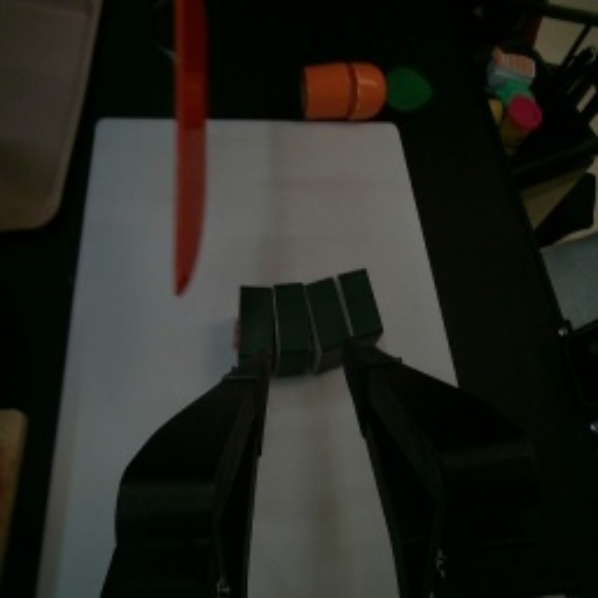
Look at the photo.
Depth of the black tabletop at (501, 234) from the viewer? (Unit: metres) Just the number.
0.312

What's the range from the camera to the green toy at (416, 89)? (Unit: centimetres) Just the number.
35.7

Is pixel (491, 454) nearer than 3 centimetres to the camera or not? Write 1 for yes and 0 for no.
0

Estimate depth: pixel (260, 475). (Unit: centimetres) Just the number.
22.1

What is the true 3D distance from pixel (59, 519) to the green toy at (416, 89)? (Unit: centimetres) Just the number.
38.9

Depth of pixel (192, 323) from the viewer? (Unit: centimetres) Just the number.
24.8

